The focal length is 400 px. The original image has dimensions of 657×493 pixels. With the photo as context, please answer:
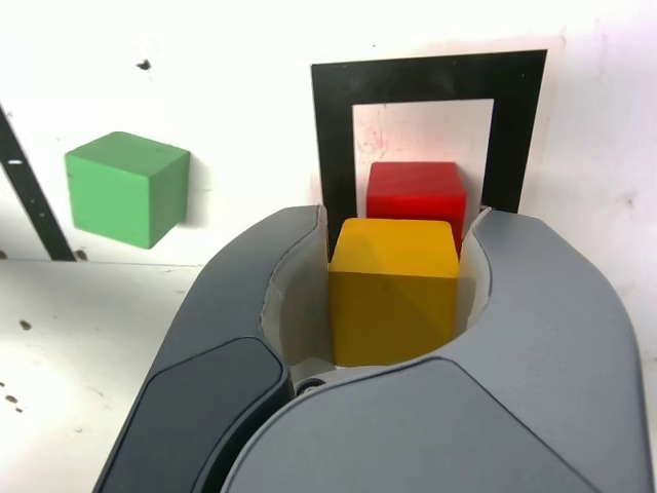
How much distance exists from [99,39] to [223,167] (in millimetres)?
80

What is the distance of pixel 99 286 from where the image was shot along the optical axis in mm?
272

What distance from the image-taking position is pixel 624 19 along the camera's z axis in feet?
0.496

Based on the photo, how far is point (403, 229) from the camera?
5.60 inches

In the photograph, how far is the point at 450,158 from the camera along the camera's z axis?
18.9 centimetres

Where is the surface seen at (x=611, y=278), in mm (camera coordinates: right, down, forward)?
(150, 17, 208)

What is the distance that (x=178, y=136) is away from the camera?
0.205 m

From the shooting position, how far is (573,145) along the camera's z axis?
0.177 meters

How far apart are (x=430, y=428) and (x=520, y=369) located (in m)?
0.018

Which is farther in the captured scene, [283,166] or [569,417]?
[283,166]

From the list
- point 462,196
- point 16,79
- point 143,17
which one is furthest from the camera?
point 16,79

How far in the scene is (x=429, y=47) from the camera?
6.56 inches

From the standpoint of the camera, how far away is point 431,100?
0.581 ft

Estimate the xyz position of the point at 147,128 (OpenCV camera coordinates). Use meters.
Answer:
(-0.092, -0.061, 0.206)

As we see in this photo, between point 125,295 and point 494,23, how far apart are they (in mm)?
264

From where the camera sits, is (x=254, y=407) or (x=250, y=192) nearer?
(x=254, y=407)

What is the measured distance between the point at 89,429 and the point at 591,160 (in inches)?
17.72

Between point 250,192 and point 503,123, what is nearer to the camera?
point 503,123

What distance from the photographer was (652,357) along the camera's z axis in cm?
22.9

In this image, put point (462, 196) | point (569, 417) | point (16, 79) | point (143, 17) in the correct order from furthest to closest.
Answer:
1. point (16, 79)
2. point (143, 17)
3. point (462, 196)
4. point (569, 417)

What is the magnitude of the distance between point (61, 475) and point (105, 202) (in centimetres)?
41.6

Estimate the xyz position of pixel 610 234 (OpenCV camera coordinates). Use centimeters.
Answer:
(14.1, -0.6, 19.6)

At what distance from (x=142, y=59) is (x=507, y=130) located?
173 mm
